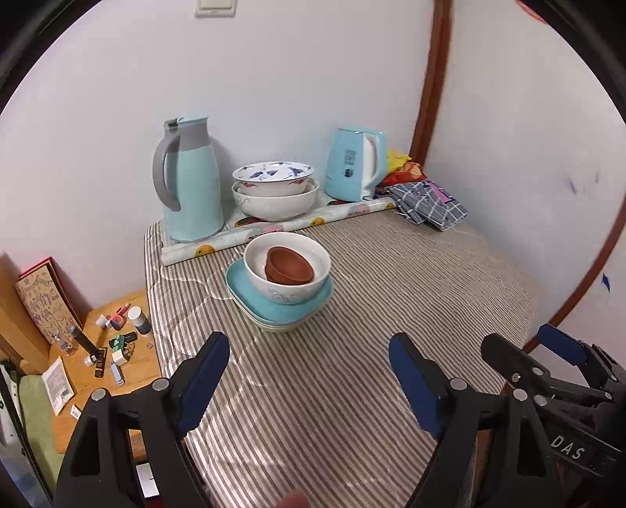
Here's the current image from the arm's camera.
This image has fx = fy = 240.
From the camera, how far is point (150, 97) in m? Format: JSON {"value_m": 0.308}
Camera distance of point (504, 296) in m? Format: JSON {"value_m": 0.439}
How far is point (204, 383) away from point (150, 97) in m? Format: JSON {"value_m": 0.536}
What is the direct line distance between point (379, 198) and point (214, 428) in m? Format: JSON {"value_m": 0.671}
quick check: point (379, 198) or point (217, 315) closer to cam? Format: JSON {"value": "point (217, 315)"}
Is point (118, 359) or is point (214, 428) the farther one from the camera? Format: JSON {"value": "point (118, 359)"}
